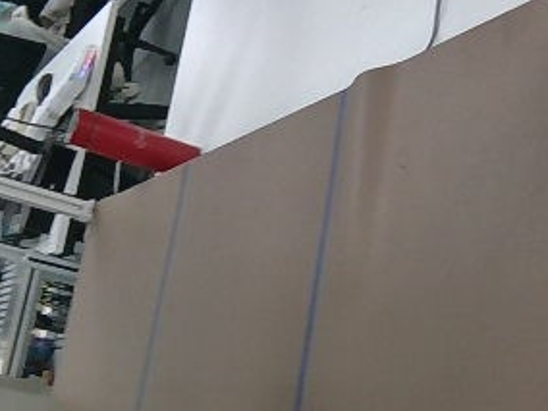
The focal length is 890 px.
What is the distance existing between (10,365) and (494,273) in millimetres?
1652

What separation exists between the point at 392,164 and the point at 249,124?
584mm

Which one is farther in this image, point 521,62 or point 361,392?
point 361,392

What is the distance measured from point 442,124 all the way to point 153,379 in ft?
1.926

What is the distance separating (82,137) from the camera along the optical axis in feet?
4.733

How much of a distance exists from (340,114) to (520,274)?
1.137 feet

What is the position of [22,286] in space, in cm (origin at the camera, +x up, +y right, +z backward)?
(-19.6, -60.8, -215.3)

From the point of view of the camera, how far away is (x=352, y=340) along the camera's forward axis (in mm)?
827

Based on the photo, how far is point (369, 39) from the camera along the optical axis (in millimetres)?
1158

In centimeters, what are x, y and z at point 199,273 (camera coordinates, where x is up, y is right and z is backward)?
(-8.8, -9.6, -115.6)

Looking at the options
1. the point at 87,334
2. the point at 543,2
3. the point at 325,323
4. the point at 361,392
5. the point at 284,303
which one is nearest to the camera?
the point at 543,2

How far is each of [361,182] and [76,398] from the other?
76.2cm

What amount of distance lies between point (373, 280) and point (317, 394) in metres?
0.125

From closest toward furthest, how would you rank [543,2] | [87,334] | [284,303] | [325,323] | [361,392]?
[543,2], [361,392], [325,323], [284,303], [87,334]

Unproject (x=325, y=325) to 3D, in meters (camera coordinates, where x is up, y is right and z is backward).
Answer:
(-0.117, 0.050, -0.872)

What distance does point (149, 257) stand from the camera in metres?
1.328

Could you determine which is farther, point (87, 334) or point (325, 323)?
point (87, 334)

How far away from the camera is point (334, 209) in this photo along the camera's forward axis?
35.96 inches

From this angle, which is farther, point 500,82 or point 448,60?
point 448,60

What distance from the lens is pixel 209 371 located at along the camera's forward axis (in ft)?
3.466

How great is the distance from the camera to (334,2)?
4.153ft

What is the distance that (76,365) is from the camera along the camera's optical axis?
1.481 metres

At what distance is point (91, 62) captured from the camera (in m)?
2.355
